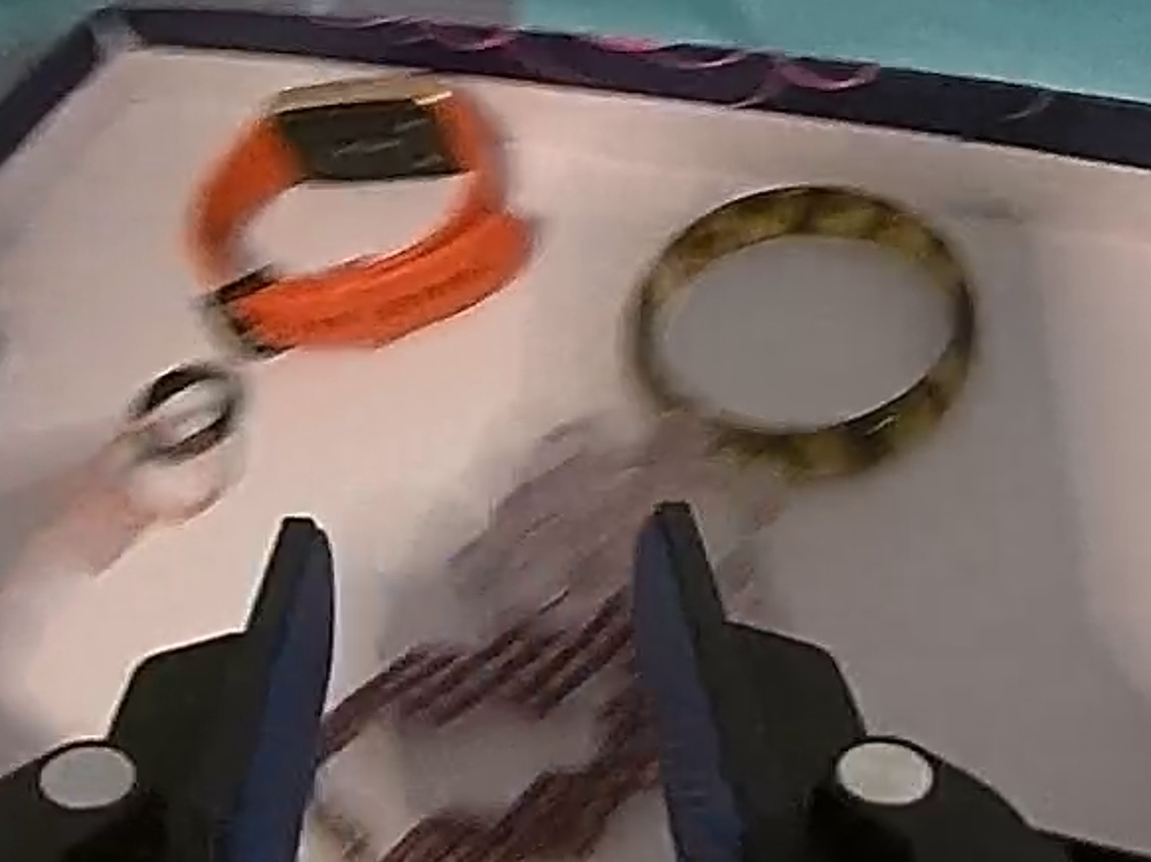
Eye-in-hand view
Depth estimate for the orange watch, please.
(a) 0.263 m
(b) 0.485 m
-> a
Would the orange watch go between two walls 0.03 m apart?
(a) Yes
(b) No
-> b
